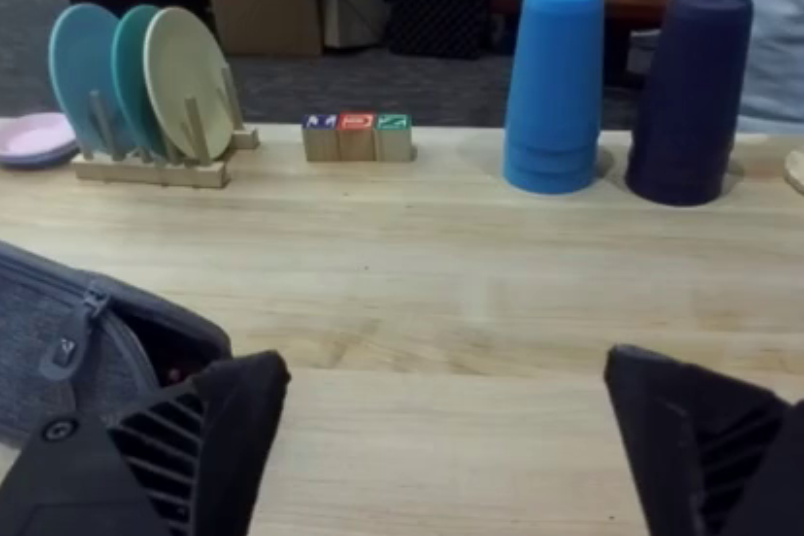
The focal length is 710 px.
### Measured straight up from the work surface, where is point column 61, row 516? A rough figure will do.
20 cm.

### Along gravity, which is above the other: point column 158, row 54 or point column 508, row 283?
Point column 158, row 54.

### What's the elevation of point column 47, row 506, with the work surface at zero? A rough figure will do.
20 cm.

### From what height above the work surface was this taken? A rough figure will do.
28 cm.

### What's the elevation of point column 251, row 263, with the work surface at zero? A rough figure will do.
0 cm.

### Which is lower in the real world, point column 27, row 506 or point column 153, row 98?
Point column 153, row 98.

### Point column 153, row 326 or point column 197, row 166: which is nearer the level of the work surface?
Point column 197, row 166.

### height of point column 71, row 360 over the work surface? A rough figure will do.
7 cm.

